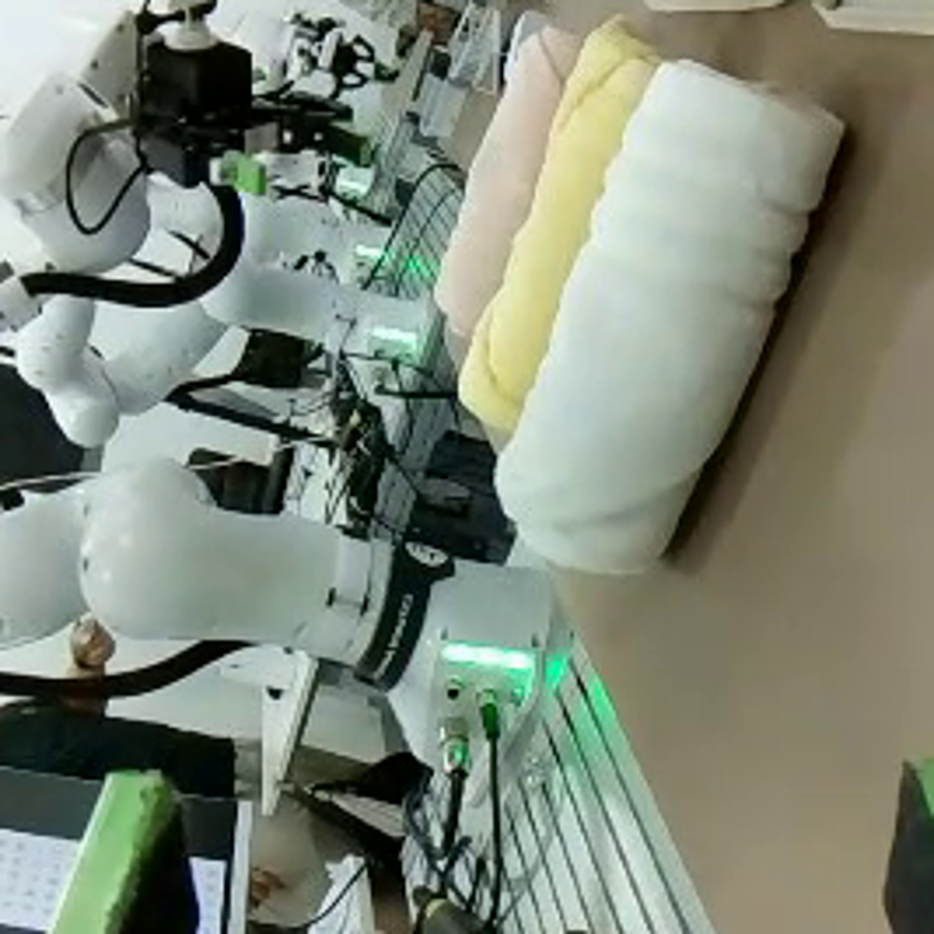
Input: How wide do my fingers need to spread to hold the white towel @ <666, 323>?
Output: 0.083 metres
Input: How much distance separates the camera from the white towel @ <666, 323>?
Output: 0.487 metres
Input: The length of the white towel @ <666, 323> is what?
Output: 0.208 metres
